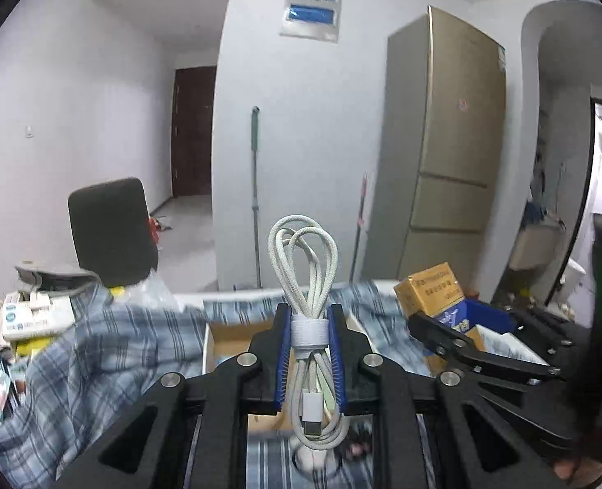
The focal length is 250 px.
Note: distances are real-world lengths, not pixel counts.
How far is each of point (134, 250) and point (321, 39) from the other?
4.699 feet

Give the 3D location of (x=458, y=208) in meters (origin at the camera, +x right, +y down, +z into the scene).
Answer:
(0.754, -0.172, 1.034)

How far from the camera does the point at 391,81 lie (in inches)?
43.86

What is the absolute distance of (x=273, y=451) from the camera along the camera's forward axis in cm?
22.3

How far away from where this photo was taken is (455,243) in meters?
1.114

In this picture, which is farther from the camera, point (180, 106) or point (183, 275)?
point (180, 106)

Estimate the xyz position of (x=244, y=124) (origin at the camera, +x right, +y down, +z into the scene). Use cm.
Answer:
(-30.4, -64.1, 122.4)

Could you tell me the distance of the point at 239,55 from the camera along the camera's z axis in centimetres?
105.1

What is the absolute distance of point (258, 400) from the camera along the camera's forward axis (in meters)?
0.066

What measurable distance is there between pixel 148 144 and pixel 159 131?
1.358 feet

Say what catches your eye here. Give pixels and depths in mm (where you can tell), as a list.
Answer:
- coiled white cable [305, 297]
- cardboard box [227, 334]: 373 mm

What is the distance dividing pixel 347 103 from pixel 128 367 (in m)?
1.454

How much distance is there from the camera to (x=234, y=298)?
1.624ft

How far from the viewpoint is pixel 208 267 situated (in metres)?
2.068

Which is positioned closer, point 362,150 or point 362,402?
point 362,402

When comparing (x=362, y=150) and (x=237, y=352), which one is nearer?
(x=237, y=352)

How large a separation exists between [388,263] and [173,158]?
3733 mm

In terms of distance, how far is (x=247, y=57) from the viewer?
1064mm
